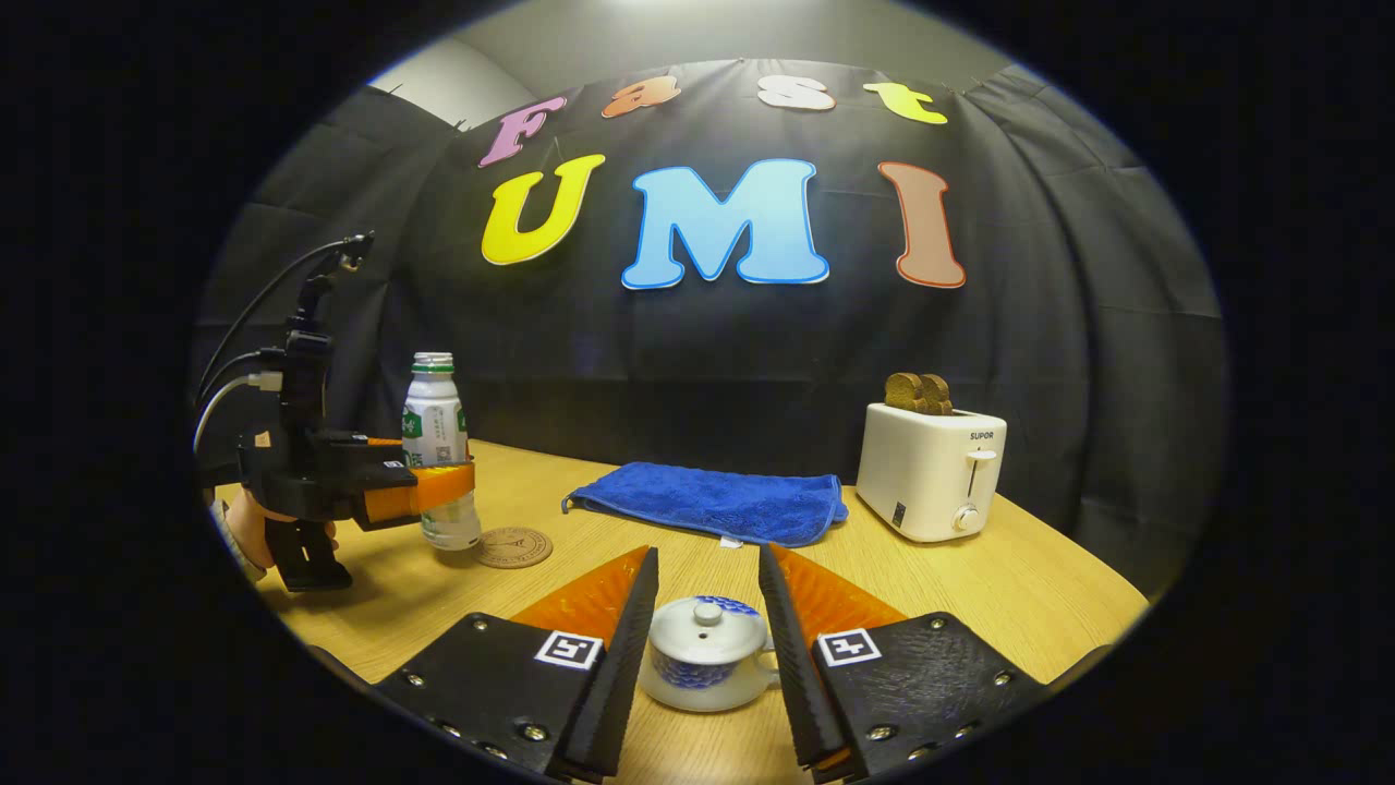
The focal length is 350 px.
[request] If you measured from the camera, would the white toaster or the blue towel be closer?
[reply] the white toaster
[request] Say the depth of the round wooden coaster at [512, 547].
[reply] 30.1 cm
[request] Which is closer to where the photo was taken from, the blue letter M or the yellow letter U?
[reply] the blue letter M
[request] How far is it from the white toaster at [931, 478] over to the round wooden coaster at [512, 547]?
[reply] 45.0 cm
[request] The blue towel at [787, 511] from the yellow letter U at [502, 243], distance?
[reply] 81.4 cm
